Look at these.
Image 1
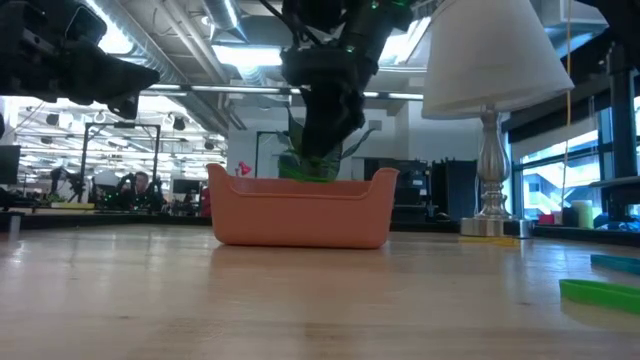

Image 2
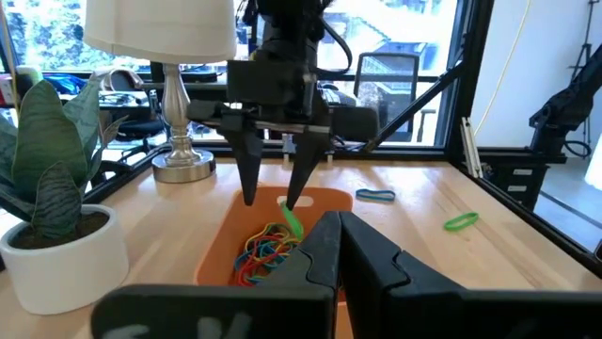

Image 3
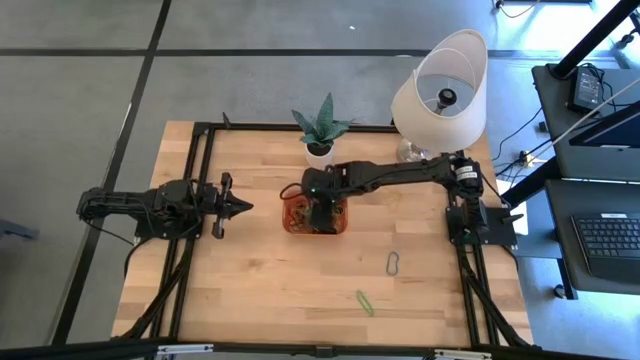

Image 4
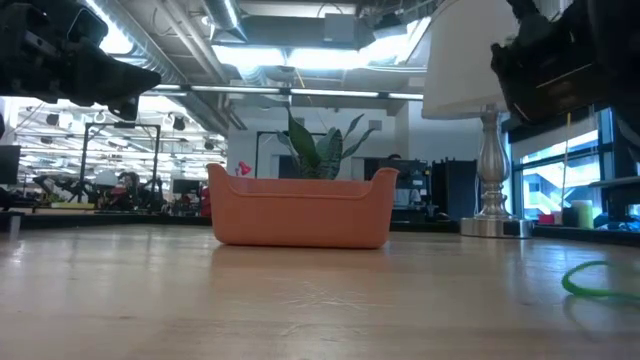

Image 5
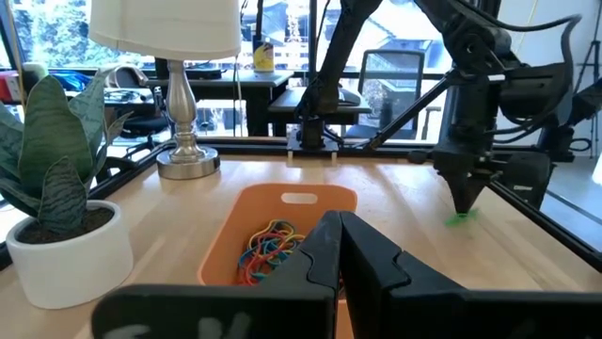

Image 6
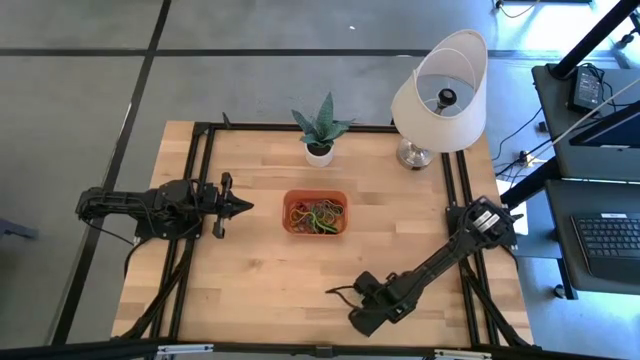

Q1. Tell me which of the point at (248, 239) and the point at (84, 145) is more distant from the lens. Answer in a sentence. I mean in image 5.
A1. The point at (248, 239) is farther.

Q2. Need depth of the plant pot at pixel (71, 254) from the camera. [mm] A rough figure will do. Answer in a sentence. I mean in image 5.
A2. That's 288 millimetres.

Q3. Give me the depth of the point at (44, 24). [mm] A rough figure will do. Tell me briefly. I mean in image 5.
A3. About 2956 millimetres from the camera.

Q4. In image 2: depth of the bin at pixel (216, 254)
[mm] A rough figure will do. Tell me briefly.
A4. 288 millimetres.

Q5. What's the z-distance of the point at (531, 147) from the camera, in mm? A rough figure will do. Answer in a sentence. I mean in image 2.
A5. The point at (531, 147) sits about 700 millimetres away.

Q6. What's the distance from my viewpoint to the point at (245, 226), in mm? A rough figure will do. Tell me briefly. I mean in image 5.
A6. Around 368 millimetres.

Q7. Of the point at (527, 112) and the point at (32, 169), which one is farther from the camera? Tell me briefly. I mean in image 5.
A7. the point at (527, 112)

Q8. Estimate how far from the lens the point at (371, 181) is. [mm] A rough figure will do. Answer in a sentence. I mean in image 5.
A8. Its depth is about 617 millimetres.

